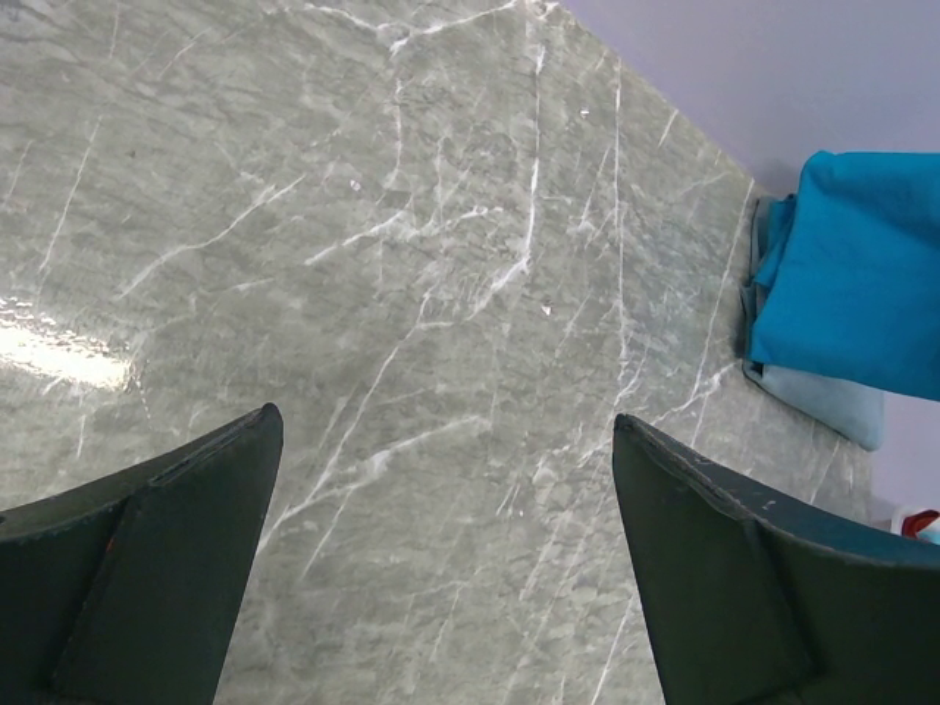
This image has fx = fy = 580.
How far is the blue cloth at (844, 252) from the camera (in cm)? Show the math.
Real size ≈ 21.4 cm
Opposite edges: (844, 154), (844, 378)
Apparent size = 378 − 154 = 224 px
Depth = focal length × real size / apparent size = 580 × 21.4 / 224 = 55.4 cm
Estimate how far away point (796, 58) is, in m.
0.530
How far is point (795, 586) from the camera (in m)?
0.066
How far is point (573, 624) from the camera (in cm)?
43.4
